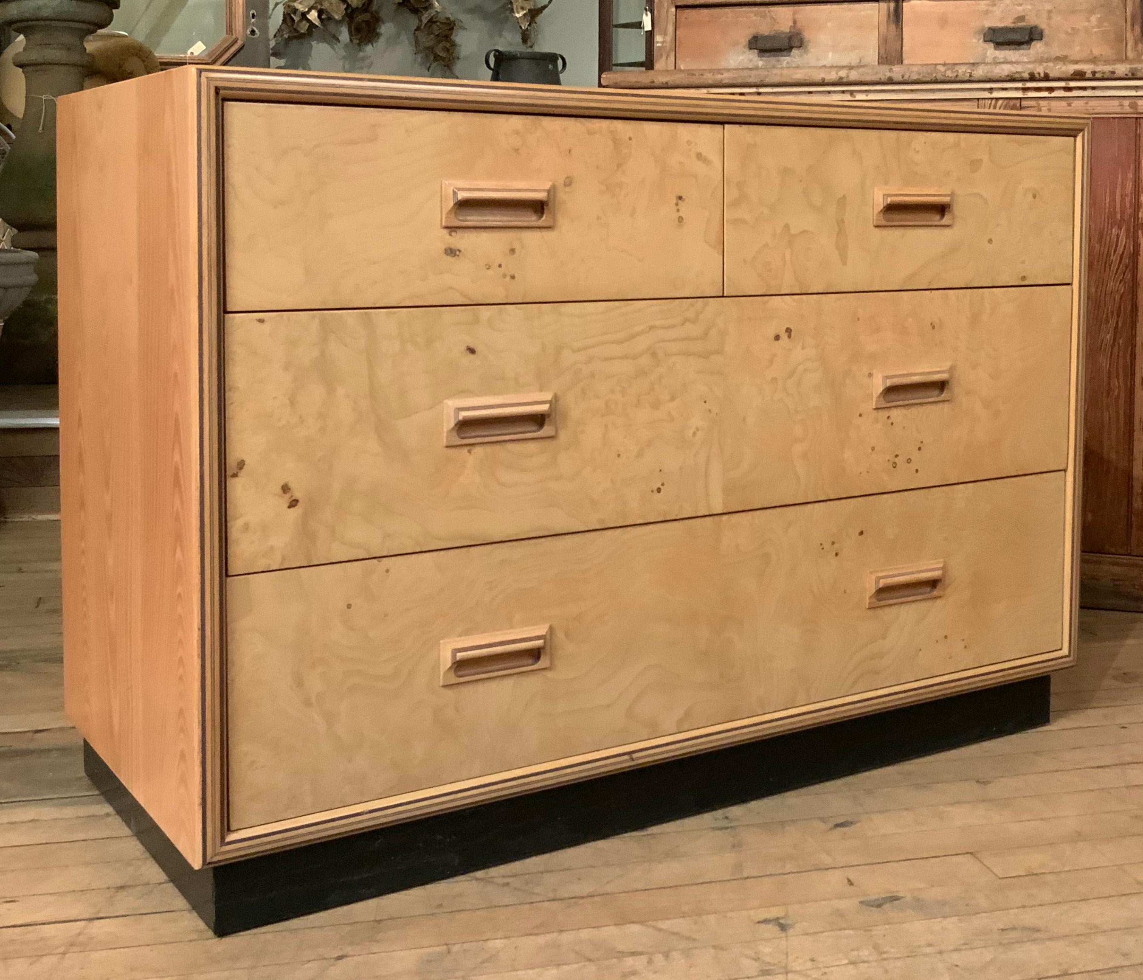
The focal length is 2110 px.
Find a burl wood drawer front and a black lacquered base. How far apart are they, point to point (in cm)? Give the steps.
Burl wood drawer front: at (625, 411), depth ≈ 250.3 cm
Black lacquered base: at (564, 807), depth ≈ 256.5 cm
Difference across the image ≈ 48.3 cm
Depth difference = 256.5 - 250.3 = 6.2 cm
Straight-line distance = √(difference across the image² + depth difference²) = √(48.3² + 6.2²) = 48.7 cm
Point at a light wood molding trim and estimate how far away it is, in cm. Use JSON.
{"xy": [598, 102], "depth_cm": 241.7}
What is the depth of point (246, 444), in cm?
225.1
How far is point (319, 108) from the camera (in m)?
2.246
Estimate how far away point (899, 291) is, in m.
2.719
